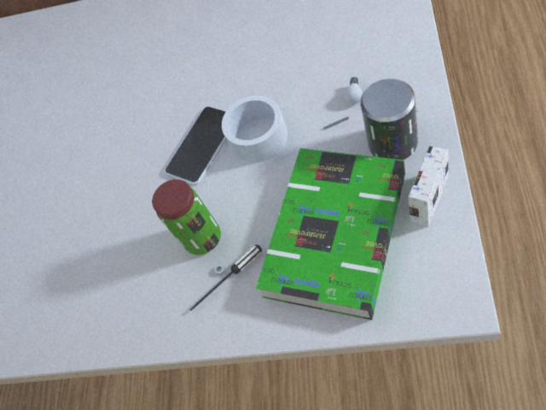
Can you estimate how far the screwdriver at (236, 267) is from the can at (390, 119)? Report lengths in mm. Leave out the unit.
296
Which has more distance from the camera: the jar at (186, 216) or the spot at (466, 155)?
spot at (466, 155)
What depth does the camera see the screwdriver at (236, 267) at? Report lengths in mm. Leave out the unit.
883
